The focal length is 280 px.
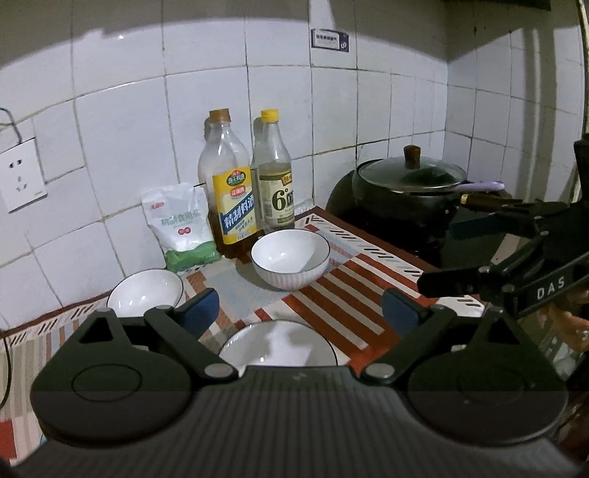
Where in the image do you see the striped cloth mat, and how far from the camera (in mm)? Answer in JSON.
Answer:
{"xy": [346, 294], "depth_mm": 402}

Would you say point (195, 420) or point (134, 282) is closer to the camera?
point (195, 420)

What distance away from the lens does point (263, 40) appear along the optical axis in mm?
422

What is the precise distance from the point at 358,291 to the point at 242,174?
264 millimetres

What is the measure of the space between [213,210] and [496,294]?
17.09 inches

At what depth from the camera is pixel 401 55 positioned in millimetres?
669

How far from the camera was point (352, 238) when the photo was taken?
21.28 inches

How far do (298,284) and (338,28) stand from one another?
0.555m

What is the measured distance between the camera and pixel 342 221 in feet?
1.965

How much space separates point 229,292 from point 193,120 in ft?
0.948

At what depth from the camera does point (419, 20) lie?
2.177 ft

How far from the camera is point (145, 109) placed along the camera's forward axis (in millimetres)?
352

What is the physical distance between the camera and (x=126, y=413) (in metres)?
0.039

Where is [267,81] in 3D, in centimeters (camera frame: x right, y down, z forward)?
(-5.7, -27.4, 46.5)

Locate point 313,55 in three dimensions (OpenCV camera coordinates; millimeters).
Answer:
(34, -362, 499)

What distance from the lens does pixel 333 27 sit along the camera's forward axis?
49.6 cm

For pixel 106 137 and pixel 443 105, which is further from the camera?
pixel 443 105

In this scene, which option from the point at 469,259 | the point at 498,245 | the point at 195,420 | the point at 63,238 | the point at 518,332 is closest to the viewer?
the point at 195,420
